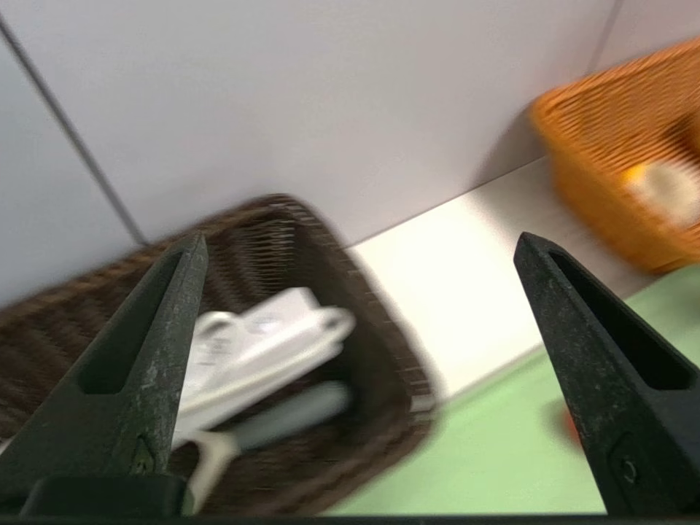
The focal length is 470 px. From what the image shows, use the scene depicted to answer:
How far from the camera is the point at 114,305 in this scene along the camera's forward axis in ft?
0.996

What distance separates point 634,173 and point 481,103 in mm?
175

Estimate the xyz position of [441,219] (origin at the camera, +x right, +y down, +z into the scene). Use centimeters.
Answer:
(8.4, -4.0, 44.4)

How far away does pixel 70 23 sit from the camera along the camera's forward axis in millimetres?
193

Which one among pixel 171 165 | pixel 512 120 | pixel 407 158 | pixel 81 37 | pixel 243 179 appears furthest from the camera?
pixel 512 120

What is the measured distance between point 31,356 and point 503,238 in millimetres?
380

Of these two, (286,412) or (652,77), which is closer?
(286,412)

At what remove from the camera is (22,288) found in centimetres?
28.0

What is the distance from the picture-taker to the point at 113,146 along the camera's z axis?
0.242m

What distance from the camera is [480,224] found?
0.438m

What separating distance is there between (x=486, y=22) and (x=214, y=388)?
0.294m

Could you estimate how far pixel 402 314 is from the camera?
39.1 cm

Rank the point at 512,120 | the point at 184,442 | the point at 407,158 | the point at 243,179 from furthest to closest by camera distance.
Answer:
the point at 512,120, the point at 407,158, the point at 184,442, the point at 243,179

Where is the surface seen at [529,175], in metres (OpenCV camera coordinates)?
(0.173, -0.085, 0.468)

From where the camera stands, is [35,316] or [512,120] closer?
[35,316]

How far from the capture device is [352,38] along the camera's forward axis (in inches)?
10.70

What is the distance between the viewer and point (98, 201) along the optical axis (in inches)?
10.32

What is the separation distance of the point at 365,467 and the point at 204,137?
0.658ft

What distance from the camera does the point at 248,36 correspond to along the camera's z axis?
238 millimetres

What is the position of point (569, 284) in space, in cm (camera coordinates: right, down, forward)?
(4.7, 0.5, 10.3)

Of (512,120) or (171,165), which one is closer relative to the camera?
(171,165)

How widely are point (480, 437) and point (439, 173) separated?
0.707ft

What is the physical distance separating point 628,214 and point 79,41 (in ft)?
1.278
